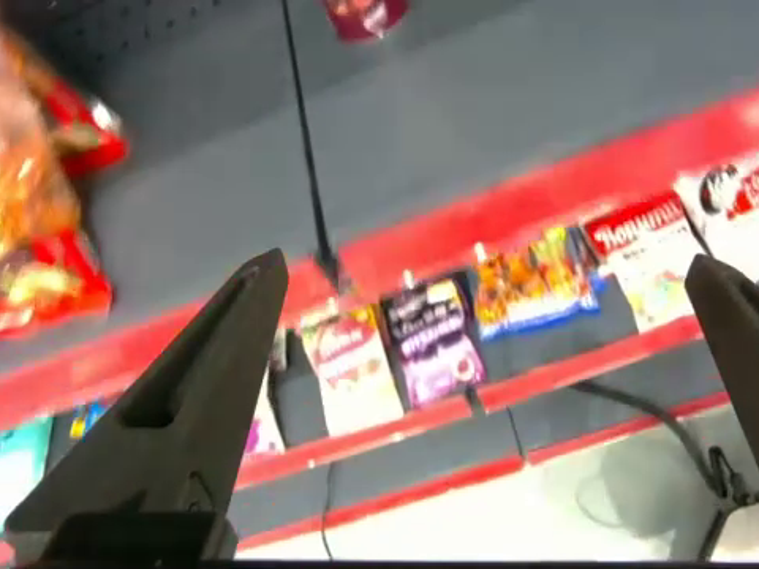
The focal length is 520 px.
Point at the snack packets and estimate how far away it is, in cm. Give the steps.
Location: (419, 342)
Edge pixels: (399, 352), (466, 332)
Size in the image = sqrt((466 - 399)^2 + (352 - 332)^2) = 70 px
Physical size: about 9.8 cm
Depth = focal length * physical size / size in the image = 520 * 9.8 / 70 = 72.8 cm
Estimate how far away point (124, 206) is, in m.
0.410
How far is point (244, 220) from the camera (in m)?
0.363
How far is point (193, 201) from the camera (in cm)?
38.7
